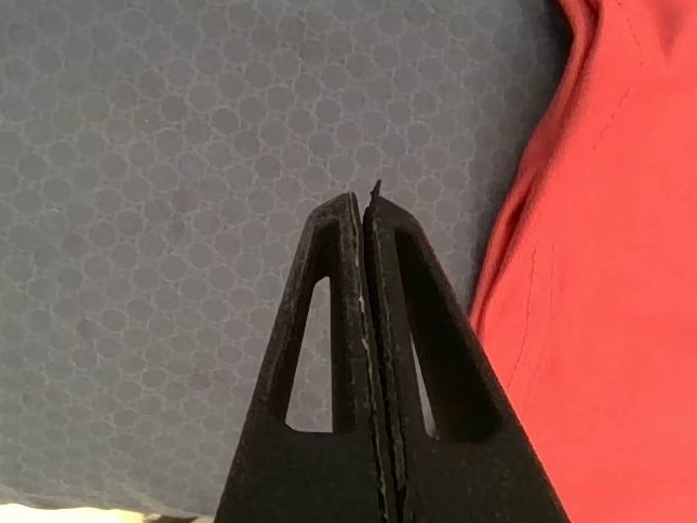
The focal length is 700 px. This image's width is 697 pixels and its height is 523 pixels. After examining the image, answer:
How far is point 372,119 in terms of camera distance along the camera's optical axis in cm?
19.3

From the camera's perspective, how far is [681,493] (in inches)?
10.51

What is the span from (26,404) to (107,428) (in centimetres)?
2.4

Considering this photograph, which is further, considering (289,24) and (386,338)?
(289,24)

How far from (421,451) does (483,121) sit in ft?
0.444

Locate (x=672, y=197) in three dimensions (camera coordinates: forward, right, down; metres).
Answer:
(0.234, 0.104, -0.021)

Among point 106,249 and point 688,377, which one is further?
point 688,377

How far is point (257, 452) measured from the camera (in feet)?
0.268

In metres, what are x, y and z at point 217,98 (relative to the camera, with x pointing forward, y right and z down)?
(0.184, -0.035, -0.043)

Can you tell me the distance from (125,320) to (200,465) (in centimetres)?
6.0

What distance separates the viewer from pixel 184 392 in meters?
0.206

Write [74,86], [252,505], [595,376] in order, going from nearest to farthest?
[252,505] < [74,86] < [595,376]

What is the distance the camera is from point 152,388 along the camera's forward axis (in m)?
0.202

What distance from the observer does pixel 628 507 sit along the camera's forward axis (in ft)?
0.865

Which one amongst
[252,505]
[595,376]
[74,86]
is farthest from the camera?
[595,376]

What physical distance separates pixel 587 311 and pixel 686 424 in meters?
0.060

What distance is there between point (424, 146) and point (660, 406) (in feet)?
0.453

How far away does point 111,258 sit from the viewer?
0.611 feet

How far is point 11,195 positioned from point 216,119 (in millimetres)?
58

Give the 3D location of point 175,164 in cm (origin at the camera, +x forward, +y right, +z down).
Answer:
(18.4, -4.6, -2.6)

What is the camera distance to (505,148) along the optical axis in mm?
204

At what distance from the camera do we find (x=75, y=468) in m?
0.214

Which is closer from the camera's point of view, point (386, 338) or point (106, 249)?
point (386, 338)
